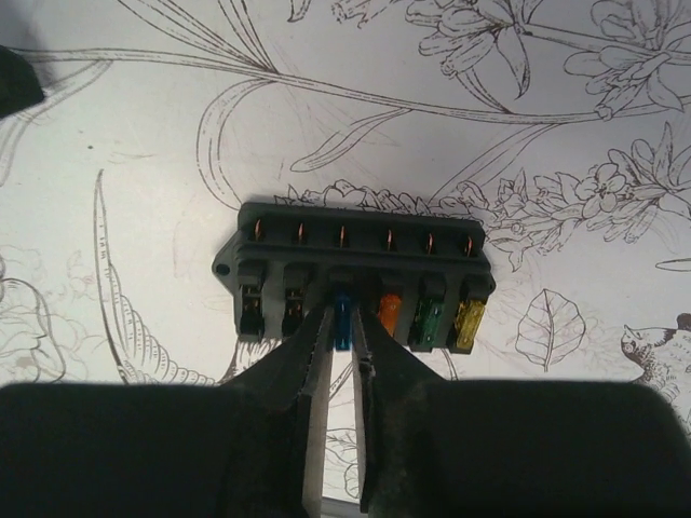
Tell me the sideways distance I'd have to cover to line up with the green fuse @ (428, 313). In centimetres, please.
right 3.4

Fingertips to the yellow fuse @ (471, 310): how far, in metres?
0.050

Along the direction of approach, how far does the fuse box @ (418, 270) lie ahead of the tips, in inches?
0.5

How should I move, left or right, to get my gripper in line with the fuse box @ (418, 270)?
right

